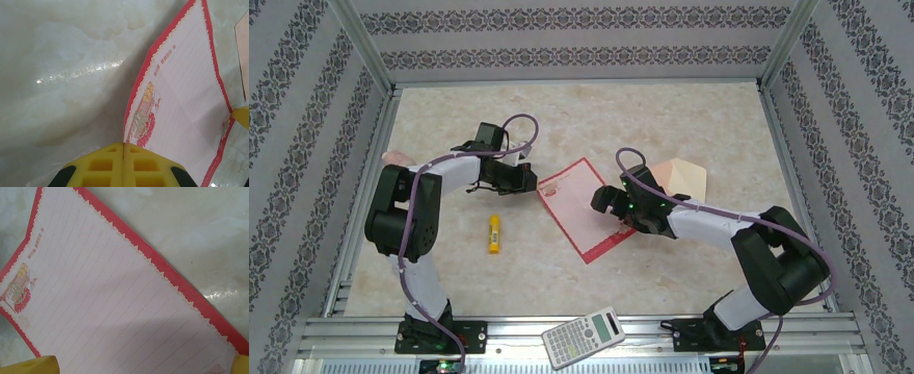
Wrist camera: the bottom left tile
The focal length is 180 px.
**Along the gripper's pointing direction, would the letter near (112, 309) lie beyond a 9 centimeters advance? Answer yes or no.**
no

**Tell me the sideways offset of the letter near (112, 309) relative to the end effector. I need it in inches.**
1.0 inches to the left

